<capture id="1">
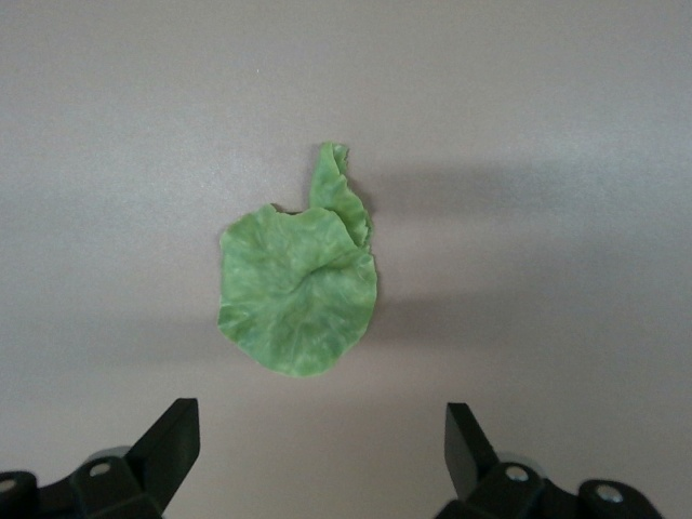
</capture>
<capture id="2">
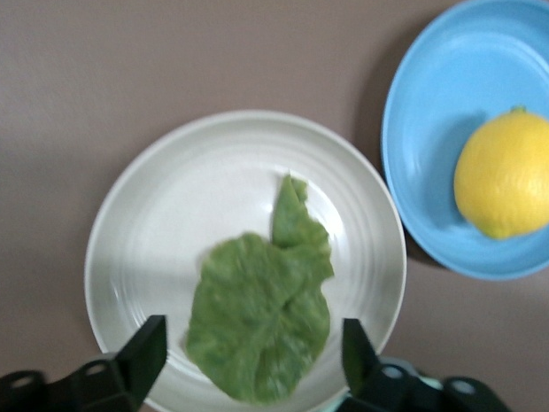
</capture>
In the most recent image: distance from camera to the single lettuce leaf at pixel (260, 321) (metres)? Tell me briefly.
0.221m from the camera.
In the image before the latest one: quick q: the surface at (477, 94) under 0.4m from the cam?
Yep
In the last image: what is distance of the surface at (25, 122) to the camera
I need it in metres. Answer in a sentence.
I'd estimate 0.199m.
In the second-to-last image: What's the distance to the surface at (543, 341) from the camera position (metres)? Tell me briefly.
Around 0.286m.
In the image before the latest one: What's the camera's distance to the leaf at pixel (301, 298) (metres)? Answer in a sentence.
Its depth is about 0.275m.
